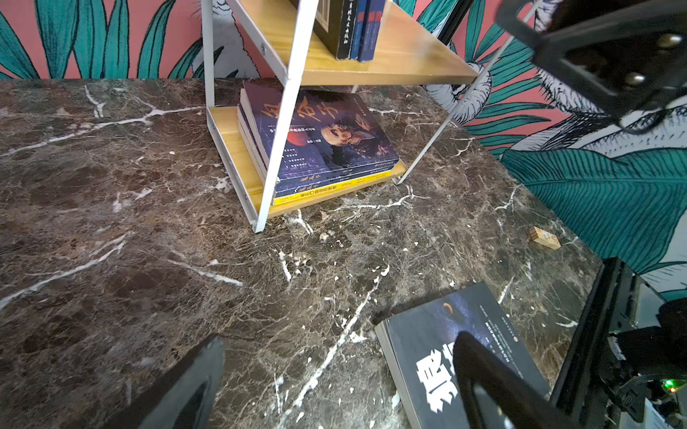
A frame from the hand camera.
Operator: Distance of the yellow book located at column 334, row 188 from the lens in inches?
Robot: 13.8 inches
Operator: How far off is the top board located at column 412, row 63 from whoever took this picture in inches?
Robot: 10.3 inches
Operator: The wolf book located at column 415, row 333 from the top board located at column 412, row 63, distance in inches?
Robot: 11.5 inches
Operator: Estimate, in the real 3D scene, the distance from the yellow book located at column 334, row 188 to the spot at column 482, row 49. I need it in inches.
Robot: 27.6 inches
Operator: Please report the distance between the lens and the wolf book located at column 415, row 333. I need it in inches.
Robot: 11.6 inches
